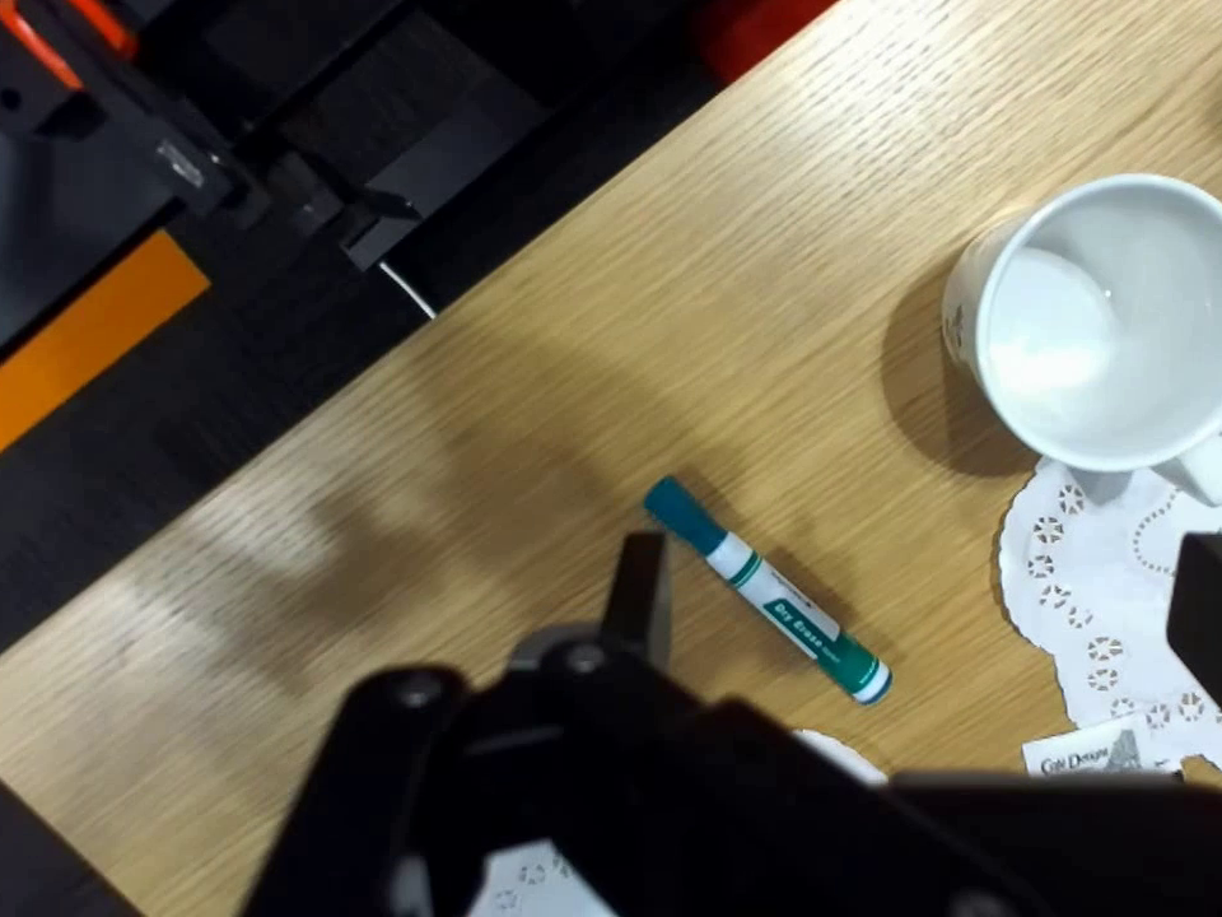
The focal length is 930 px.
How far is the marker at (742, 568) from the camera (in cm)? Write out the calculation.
True span ≈ 13.3 cm
Endpoints: (652, 488), (884, 695)
Span in the image = √((884 - 652)² + (695 - 488)²) = 311 px
Distance = focal length × true span / span in the image = 930 × 13.3 / 311 = 39.8 cm
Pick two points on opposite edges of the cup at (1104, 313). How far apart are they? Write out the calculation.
True span ≈ 9.2 cm
Endpoints: (1082, 469), (1124, 174)
Span in the image = √((1124 - 1082)² + (469 - 174)²) = 298 px
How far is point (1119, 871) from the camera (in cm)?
8.4
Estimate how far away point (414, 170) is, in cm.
100.8
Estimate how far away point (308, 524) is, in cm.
38.5
